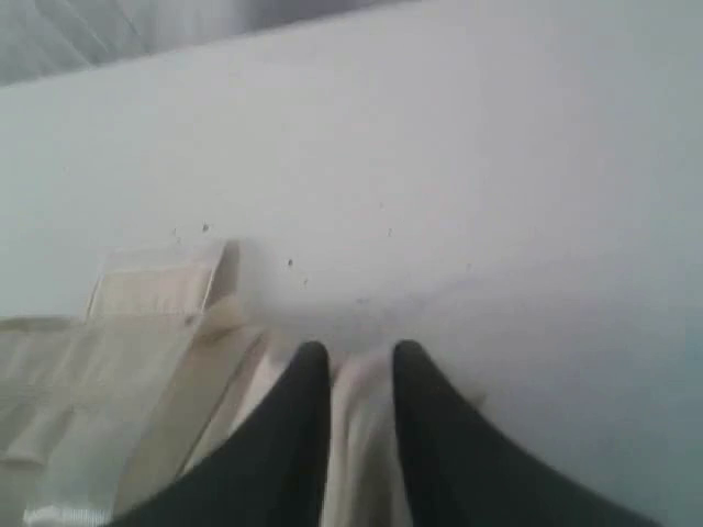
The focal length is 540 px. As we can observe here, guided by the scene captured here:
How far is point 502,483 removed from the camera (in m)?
0.067

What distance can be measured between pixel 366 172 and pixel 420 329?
0.142 meters

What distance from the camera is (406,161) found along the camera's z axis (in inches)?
17.38

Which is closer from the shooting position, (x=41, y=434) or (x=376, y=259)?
(x=41, y=434)

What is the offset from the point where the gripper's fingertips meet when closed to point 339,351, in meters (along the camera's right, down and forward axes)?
(-0.008, 0.045, 0.261)

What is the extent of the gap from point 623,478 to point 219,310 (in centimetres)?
27.4

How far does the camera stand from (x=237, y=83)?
532mm

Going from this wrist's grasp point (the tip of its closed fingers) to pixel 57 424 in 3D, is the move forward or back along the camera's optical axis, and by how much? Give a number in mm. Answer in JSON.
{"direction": "forward", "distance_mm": 183}

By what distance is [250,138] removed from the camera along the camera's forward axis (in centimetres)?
49.4

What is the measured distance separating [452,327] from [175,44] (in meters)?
0.454

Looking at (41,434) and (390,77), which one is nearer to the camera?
(41,434)

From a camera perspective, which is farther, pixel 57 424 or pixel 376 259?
pixel 376 259

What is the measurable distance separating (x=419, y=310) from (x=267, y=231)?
0.470 ft

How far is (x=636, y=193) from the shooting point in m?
0.383

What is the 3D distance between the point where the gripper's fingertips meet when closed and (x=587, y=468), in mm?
256

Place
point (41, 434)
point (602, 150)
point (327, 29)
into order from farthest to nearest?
point (327, 29) > point (602, 150) > point (41, 434)

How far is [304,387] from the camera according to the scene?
0.097m

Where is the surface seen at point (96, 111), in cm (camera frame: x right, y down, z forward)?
(-26.1, -13.3, 56.1)

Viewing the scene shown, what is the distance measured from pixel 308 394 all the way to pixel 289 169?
38.5 centimetres

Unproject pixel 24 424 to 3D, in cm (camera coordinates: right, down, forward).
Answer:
(-18.3, 10.4, 30.8)

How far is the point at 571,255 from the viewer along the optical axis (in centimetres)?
37.4

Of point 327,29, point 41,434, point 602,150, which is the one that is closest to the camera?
point 41,434

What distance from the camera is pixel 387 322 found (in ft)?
1.256

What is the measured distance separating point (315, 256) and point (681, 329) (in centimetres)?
25.0

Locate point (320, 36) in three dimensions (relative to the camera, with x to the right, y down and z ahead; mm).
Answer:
(-29, -200, 534)

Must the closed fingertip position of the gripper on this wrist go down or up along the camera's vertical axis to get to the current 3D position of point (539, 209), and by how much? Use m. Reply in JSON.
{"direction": "up", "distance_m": 0.056}

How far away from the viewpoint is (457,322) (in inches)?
14.61
